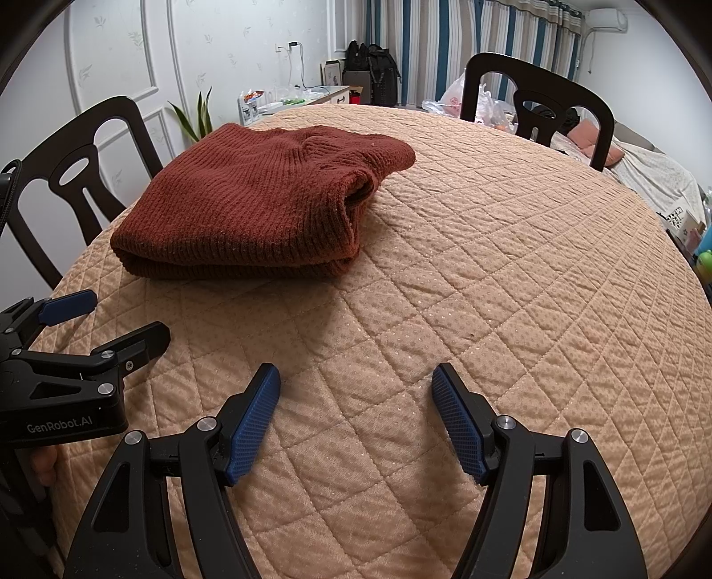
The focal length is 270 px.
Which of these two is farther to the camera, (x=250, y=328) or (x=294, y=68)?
(x=294, y=68)

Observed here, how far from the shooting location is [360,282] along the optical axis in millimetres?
153

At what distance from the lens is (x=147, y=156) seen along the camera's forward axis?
40.5 cm

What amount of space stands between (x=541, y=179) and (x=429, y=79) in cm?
383.1

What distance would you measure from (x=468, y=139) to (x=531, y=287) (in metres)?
0.291

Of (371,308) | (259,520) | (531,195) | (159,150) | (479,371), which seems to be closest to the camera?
(259,520)

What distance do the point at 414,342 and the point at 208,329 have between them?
0.109 m

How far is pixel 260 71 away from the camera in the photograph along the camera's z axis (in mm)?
1404

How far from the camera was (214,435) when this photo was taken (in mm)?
68

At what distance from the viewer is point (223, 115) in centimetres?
129.3

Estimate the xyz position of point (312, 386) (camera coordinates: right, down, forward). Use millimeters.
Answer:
(-18, 39, 116)

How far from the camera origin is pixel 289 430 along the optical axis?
0.340ft

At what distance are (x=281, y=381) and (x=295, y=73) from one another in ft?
8.648

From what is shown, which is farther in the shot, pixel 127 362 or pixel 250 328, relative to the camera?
pixel 250 328

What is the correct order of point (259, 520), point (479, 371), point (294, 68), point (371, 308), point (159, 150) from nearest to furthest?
point (259, 520)
point (479, 371)
point (371, 308)
point (159, 150)
point (294, 68)

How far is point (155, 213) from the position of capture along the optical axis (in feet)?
0.432

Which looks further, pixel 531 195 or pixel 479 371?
pixel 531 195

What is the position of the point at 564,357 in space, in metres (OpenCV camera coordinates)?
(0.120, 0.033, 0.119)

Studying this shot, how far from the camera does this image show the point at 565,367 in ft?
0.378

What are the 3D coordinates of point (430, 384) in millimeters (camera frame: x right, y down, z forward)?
(35, 38, 116)

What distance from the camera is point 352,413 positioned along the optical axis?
0.109 meters

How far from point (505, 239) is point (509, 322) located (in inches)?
3.08

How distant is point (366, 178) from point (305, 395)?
0.336 feet
